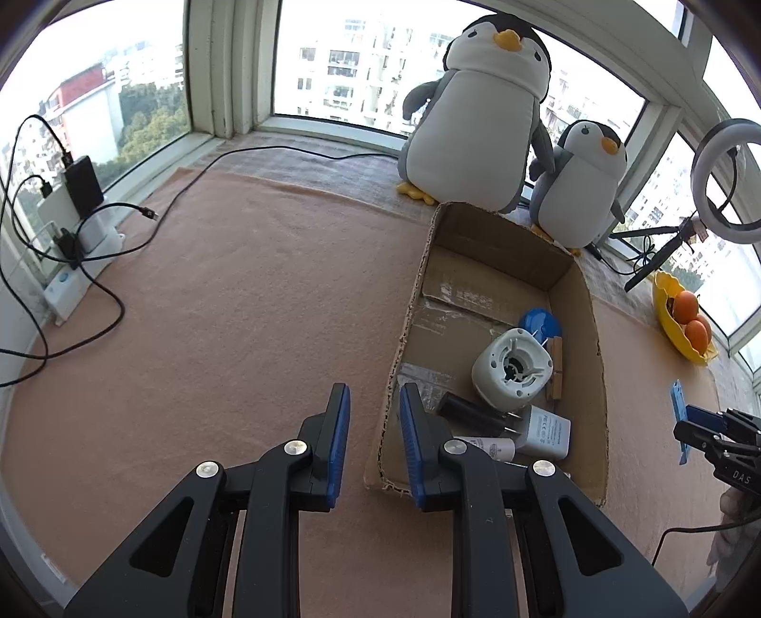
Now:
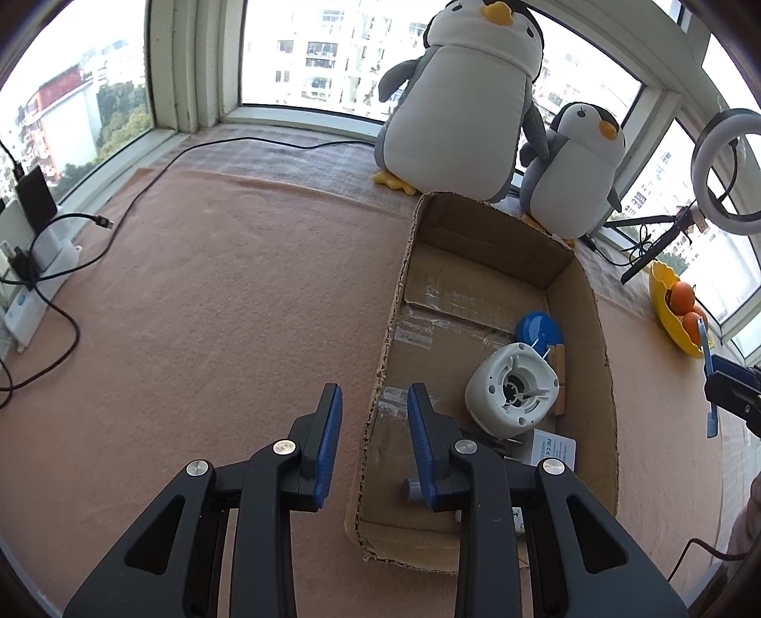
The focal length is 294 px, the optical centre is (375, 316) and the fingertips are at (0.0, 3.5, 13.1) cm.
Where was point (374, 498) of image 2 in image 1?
[390, 456]
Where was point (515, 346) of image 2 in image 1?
[514, 330]
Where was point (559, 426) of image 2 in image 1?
[556, 409]
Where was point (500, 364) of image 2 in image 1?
[501, 345]
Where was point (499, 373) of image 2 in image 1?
[500, 352]
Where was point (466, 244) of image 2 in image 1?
[478, 249]
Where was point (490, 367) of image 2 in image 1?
[492, 347]
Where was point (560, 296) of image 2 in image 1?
[560, 298]
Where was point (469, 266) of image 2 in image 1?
[479, 268]
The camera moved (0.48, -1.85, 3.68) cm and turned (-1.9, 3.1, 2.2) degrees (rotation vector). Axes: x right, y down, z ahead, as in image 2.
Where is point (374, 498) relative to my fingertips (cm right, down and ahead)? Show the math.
Match in image 1: (390, 456)
Lens distortion: too large to triangulate
Estimated depth ~ 14.8 cm
Right of the camera ~ -0.1 cm
Down from the camera ~ 10.7 cm
Offset = (right, down, depth) - fingertips = (-0.1, 10.7, 14.8) - (0.0, 3.5, 13.1) = (-0.1, 7.2, 1.7) cm
Would the fingertips close on that exact spot? no
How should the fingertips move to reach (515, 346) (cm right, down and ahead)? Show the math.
Match in image 1: (514, 330)
Lens distortion: small
With the camera's turn undone = (514, 330) rotated by (1.9, -3.1, -2.2) degrees = (495, 315)
Disparity in y = 315 - 346 = -31 px
Pixels from centre = 315 - 316 = -1 px
Depth = (focal length * move down - pixels from centre * move ahead) / disparity = (294 * (-1.85) - (-1) * 3.68) / (-31) = (-543.9 - (-3.68)) / (-31) = -540.22 / (-31) = 17.4 cm
Right of the camera ~ 9.0 cm
Down from the camera ~ 1.9 cm
Offset = (right, down, depth) - fingertips = (9.0, 1.9, 17.4) - (0.0, 3.5, 13.1) = (9.0, -1.6, 4.3) cm
Would the fingertips close on that exact spot? no
